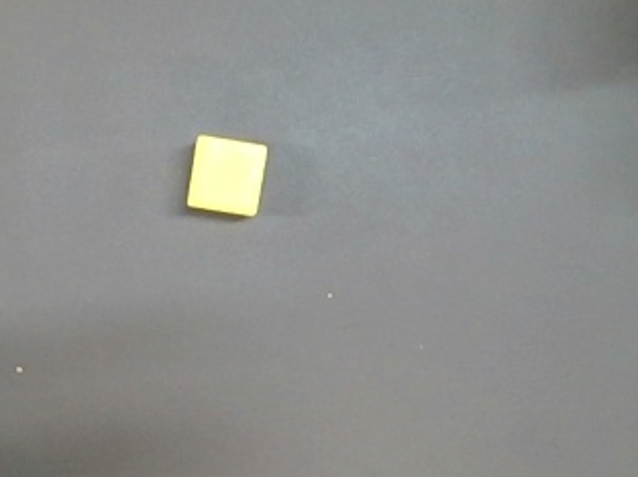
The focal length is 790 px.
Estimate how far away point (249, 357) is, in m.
0.610
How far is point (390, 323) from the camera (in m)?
0.605
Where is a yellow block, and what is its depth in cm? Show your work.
Pixel: (227, 176)
Edges: (188, 171), (263, 182)
Size in pixels = sqrt((263 - 188)^2 + (182 - 171)^2) = 76 px
Real size ≈ 5.1 cm
Distance from the camera = focal length * real size / size in pixels = 790 * 5.1 / 76 = 53.0 cm
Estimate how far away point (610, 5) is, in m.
0.569
